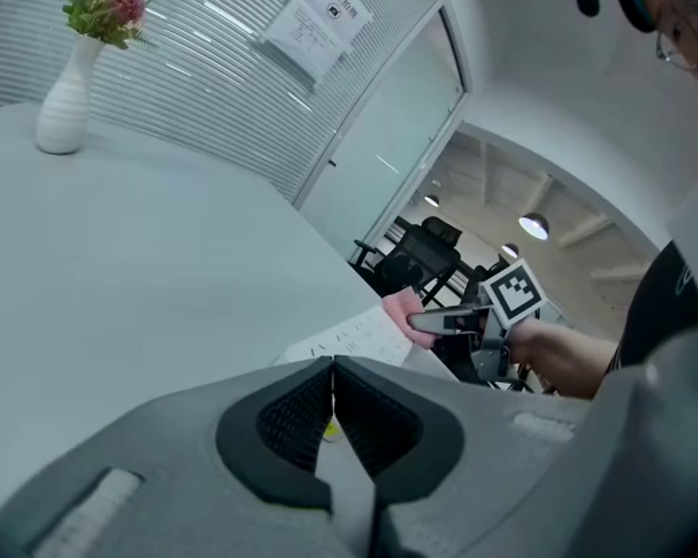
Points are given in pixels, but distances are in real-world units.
* **Euclidean the spot at pixel <352, 319>–the spot at pixel <383, 397>:** 189 mm
* **line length the spot at pixel <404, 75> to the spot at pixel <167, 279>:** 1703 mm
* **spatial distance the spot at pixel <289, 236> to the spot at pixel <416, 255>:** 1454 mm
* **camera range to the spot at pixel <383, 397>:** 72 mm
* **depth at the spot at pixel <465, 89>:** 1306 mm
* **which farther the spot at pixel <167, 279> or the spot at pixel <289, 236>:** the spot at pixel <289, 236>
